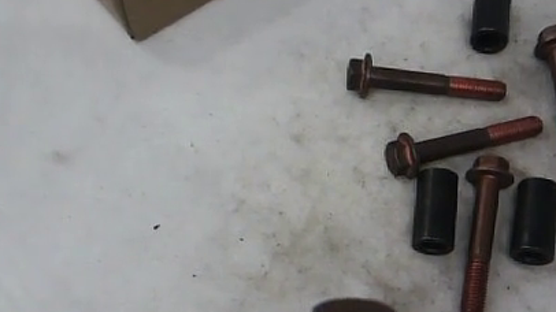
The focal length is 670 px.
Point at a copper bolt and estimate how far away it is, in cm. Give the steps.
Pixel: (364, 77)
Edge pixels: (347, 74), (490, 79)
Size in the image = √((490 − 347)² + (79 − 74)²) = 143 px
True size ≈ 6.7 cm
Depth = focal length × true size / size in the image = 670 × 6.7 / 143 = 31.4 cm
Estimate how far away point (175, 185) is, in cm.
29.2
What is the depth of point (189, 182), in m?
0.293
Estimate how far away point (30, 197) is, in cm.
28.5
